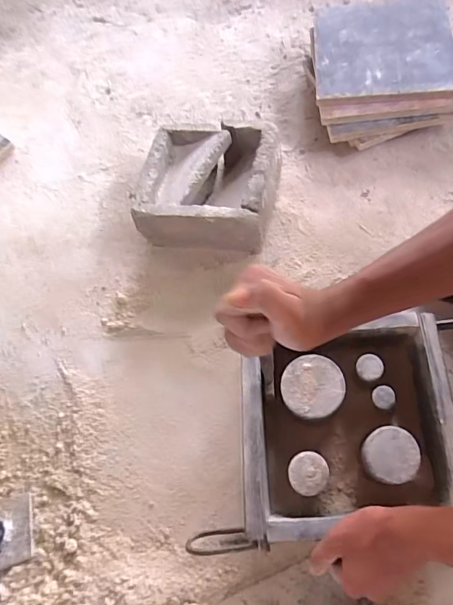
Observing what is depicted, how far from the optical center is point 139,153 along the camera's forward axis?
84.4 cm

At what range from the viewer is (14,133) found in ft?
2.878

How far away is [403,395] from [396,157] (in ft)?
1.494

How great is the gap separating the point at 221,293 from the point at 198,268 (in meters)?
0.056

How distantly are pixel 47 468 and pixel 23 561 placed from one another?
4.45 inches

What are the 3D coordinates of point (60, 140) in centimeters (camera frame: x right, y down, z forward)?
(-31.0, -31.4, 86.7)

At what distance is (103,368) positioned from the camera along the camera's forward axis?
26.61 inches

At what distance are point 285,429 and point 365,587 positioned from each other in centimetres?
18.4

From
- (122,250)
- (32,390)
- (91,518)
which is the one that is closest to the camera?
(91,518)

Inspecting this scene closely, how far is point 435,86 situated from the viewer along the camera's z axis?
27.28 inches

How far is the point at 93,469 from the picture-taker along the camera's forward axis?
61.7 cm

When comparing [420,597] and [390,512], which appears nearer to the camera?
[390,512]

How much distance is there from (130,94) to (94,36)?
0.222 m

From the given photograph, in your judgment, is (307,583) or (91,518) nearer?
(307,583)

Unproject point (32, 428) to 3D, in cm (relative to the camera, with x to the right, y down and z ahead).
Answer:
(-28.0, 18.8, 67.3)

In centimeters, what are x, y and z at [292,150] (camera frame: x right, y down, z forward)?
(13.2, -28.7, 79.1)

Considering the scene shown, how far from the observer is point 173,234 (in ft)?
2.354

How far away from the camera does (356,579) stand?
0.393 meters

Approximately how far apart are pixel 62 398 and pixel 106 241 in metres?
0.273

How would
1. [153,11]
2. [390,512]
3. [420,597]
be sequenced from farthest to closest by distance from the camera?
[153,11] > [420,597] > [390,512]

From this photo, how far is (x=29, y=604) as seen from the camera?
56.3 cm

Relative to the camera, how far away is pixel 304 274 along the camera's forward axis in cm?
68.3

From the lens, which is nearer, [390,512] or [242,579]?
[390,512]
